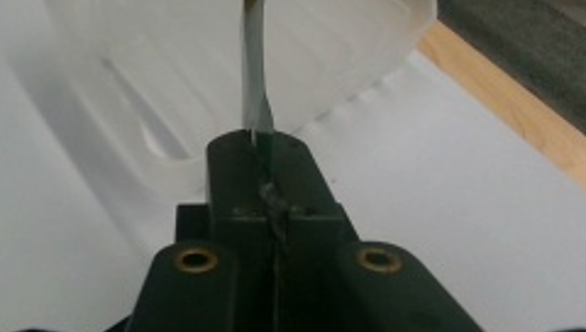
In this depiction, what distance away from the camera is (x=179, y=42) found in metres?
0.379

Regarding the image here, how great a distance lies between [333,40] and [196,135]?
12.8cm

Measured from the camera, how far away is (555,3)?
5.254 ft

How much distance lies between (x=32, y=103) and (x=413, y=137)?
255 mm

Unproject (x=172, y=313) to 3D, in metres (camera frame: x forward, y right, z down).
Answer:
(0.061, -0.014, 0.017)

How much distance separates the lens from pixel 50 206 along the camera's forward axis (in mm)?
296

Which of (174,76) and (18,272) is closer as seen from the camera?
(18,272)

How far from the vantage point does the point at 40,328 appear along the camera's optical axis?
0.853 feet

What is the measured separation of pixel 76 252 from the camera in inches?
11.20

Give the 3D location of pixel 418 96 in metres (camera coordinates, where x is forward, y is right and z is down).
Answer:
(0.391, 0.086, -0.050)

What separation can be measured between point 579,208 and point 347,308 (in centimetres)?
33.7

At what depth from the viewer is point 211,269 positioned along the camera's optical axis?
70 mm

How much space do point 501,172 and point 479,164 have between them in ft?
0.046

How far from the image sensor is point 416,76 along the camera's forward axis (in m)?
0.400

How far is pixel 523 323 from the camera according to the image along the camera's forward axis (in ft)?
1.023

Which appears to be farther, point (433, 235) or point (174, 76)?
point (174, 76)

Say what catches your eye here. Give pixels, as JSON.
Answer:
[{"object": "pouch", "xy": [255, 35]}]

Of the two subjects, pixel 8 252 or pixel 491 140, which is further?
pixel 491 140
